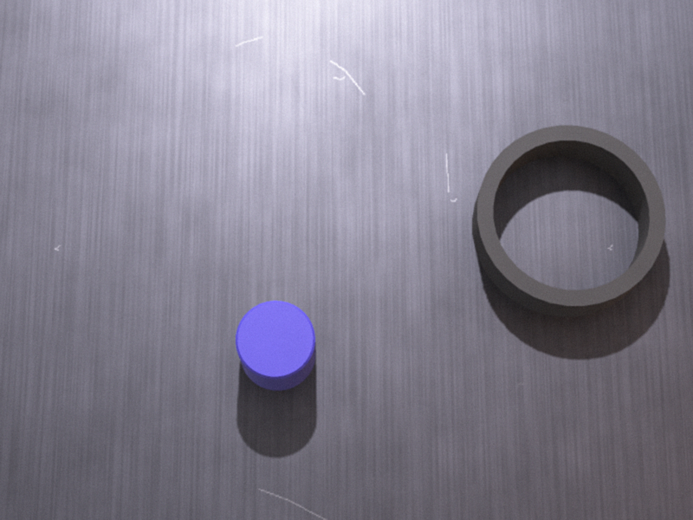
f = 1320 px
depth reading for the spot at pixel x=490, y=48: 68.6 cm
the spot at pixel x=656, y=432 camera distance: 63.6 cm
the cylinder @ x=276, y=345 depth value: 60.9 cm
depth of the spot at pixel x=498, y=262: 63.2 cm
